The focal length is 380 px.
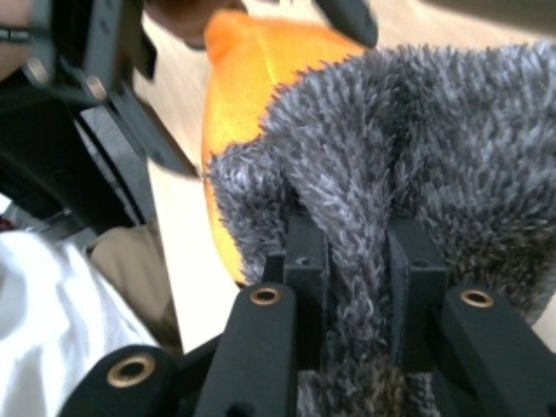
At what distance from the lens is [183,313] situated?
225 mm

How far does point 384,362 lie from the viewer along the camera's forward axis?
7.9 centimetres

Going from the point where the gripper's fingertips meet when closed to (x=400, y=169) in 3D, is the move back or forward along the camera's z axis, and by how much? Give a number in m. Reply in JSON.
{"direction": "back", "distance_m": 0.026}

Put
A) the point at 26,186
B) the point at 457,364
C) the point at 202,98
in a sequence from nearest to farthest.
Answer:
the point at 457,364, the point at 202,98, the point at 26,186

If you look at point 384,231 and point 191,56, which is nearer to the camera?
point 384,231

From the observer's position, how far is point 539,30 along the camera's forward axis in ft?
0.821

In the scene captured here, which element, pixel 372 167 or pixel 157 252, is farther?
pixel 157 252

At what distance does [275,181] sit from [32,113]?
1.314 feet

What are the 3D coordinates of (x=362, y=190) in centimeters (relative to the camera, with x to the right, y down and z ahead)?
(1.8, -0.4, 7.9)

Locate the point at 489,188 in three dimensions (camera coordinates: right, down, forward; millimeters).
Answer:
(44, -4, 75)

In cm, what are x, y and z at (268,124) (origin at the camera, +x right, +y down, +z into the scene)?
(-0.2, -1.8, 8.3)

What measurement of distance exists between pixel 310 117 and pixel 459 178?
0.035m

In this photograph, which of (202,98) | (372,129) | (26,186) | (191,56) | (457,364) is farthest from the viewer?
(26,186)

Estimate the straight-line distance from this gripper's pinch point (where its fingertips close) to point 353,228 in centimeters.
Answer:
3.3

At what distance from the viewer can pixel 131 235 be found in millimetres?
386

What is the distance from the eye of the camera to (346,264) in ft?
0.255

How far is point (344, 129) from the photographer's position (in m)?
0.078

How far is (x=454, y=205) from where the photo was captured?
0.080 m

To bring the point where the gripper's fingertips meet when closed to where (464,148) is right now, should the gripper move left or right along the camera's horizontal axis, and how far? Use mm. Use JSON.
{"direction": "right", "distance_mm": 21}

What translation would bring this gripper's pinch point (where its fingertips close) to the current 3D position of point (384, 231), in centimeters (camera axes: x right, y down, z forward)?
(0.5, -0.1, -3.0)

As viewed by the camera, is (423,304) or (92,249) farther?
(92,249)

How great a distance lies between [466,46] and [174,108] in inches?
9.57

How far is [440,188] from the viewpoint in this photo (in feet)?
0.266

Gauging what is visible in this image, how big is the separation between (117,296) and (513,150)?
32.7cm

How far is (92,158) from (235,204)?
456mm

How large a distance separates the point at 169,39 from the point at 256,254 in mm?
395

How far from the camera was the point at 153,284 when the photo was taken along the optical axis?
34.7 cm
